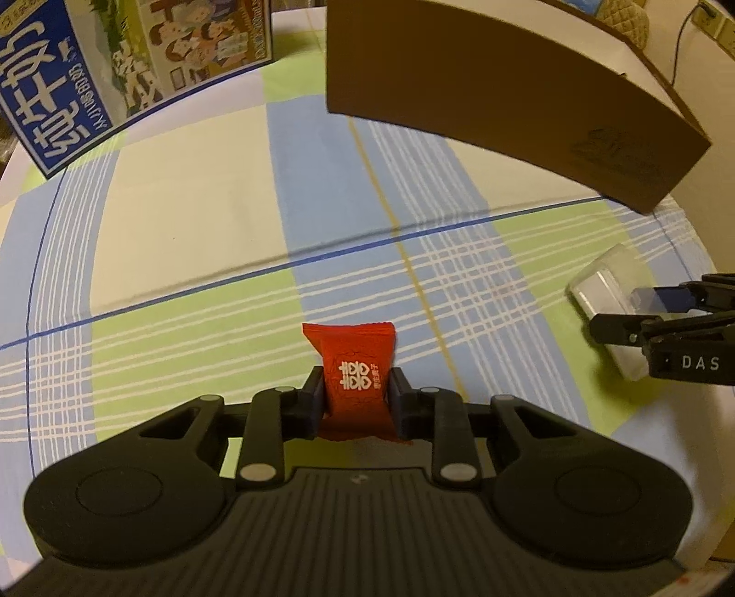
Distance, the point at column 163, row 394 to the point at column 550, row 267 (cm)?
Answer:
26.7 cm
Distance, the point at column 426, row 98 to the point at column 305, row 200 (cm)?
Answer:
12.9 cm
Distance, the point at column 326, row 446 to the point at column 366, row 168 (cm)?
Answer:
19.3 cm
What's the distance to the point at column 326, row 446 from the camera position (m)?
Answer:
0.162 m
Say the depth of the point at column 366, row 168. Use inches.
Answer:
9.7 in
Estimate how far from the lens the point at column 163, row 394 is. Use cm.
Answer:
17.0 cm
